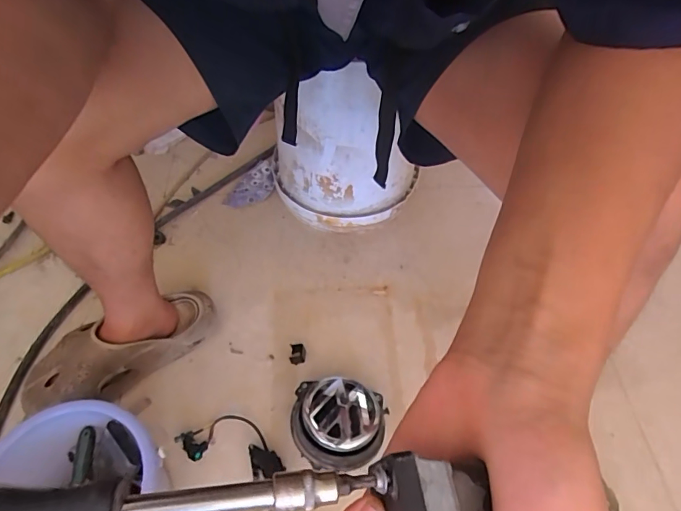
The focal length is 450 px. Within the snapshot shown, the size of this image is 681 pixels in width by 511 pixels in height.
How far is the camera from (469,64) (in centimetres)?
37.6

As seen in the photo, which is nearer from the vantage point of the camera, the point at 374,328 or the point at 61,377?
the point at 61,377

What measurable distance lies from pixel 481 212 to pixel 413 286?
9.62 inches

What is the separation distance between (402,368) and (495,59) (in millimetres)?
519

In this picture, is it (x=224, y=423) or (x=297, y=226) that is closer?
(x=224, y=423)

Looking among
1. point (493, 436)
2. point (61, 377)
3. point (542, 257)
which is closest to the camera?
point (493, 436)

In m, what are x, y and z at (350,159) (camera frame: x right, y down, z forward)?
(0.017, -0.162, 0.767)

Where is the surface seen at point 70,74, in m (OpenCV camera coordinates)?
(-0.154, -0.103, 0.258)

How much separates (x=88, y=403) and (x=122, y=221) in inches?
9.05

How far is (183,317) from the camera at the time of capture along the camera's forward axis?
750 mm

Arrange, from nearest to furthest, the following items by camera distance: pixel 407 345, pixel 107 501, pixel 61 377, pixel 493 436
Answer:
pixel 107 501
pixel 493 436
pixel 61 377
pixel 407 345

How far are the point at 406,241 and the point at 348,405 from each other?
1.238 feet

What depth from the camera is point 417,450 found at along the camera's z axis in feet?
0.588

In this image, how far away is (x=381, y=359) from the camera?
75.5 centimetres

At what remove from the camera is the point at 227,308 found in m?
0.794

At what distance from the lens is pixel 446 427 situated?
0.176m

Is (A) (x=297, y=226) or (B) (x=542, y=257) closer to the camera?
(B) (x=542, y=257)

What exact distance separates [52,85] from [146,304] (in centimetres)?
44.3

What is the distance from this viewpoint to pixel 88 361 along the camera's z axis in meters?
0.640

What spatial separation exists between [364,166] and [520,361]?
2.076 feet

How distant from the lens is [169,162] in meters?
1.003

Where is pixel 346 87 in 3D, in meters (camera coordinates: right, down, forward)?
(0.008, -0.246, 0.664)

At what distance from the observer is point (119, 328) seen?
2.101 ft
